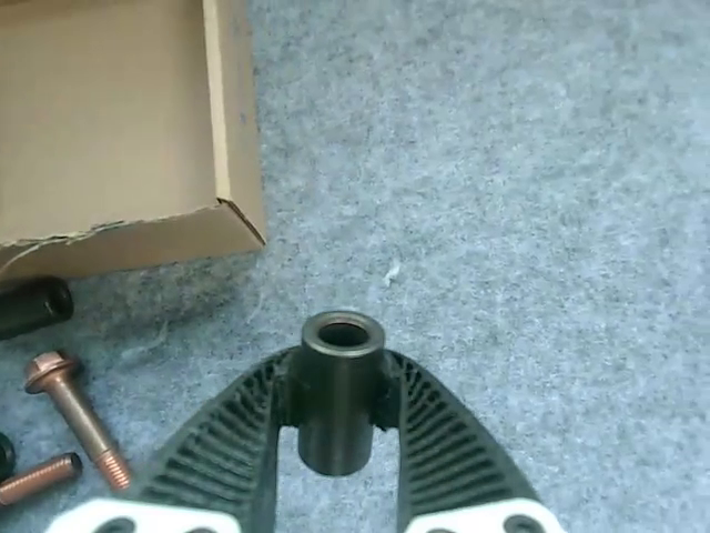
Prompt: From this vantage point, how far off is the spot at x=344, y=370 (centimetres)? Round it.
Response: 10 cm

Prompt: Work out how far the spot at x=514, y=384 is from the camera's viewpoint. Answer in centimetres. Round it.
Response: 20 cm

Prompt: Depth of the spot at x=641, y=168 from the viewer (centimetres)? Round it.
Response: 22 cm

